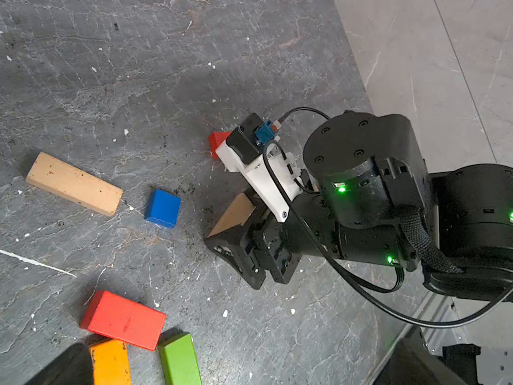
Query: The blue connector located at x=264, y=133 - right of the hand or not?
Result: Yes
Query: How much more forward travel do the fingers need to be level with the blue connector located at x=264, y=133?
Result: 8.6 inches
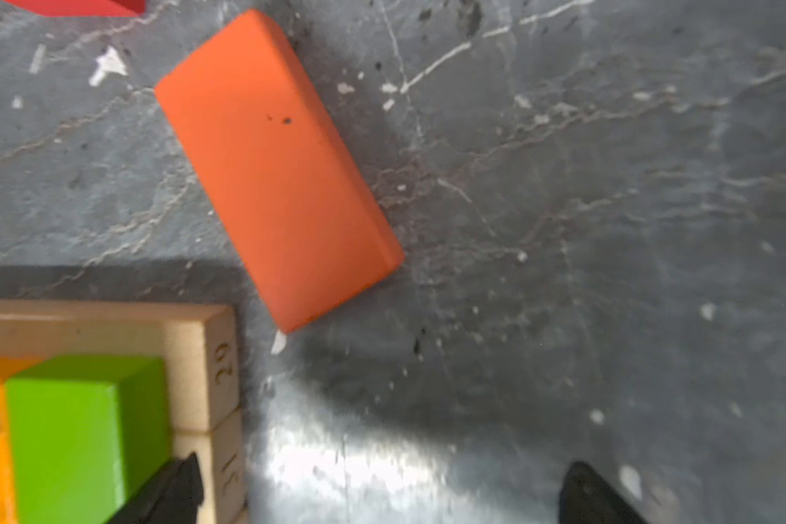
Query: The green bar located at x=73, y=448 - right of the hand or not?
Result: No
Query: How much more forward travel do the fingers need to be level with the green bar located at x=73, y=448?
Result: 0.3 inches
